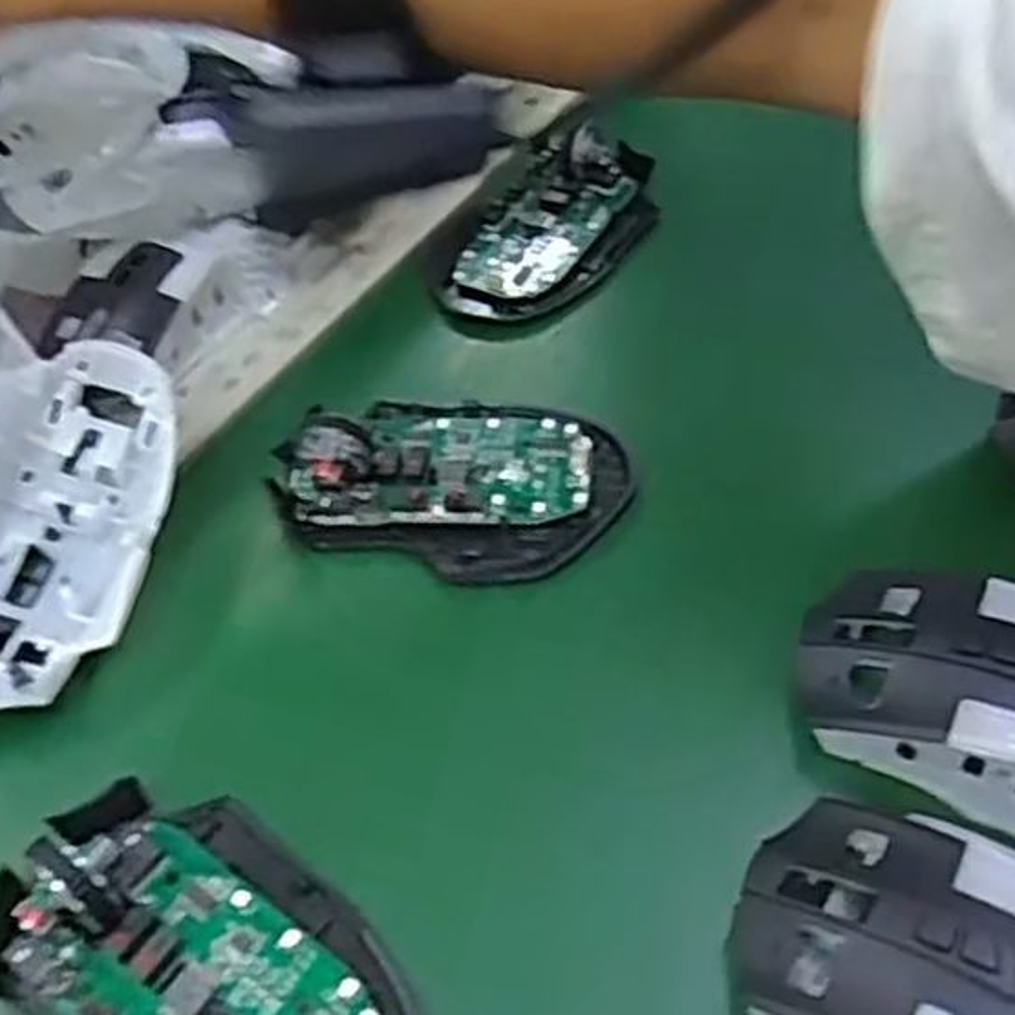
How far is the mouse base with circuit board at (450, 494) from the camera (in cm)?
38.6
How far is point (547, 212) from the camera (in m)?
0.470
